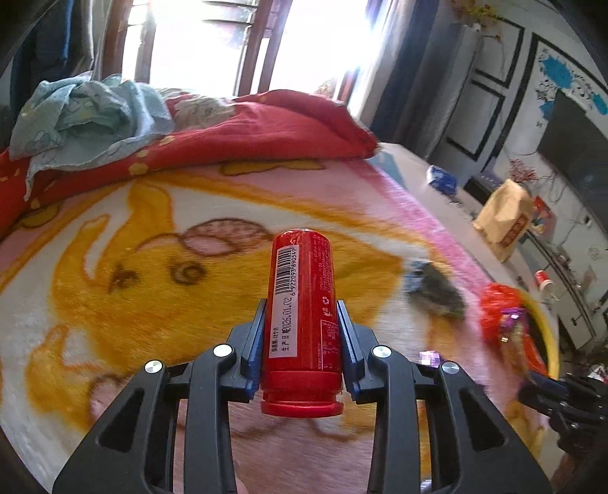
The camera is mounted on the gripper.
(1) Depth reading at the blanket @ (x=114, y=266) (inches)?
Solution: 5.6 inches.
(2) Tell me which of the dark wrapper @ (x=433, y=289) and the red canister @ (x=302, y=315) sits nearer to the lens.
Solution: The red canister.
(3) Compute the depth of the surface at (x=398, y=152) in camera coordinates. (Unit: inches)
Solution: 45.0 inches.
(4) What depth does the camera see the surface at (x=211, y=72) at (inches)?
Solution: 40.2 inches.
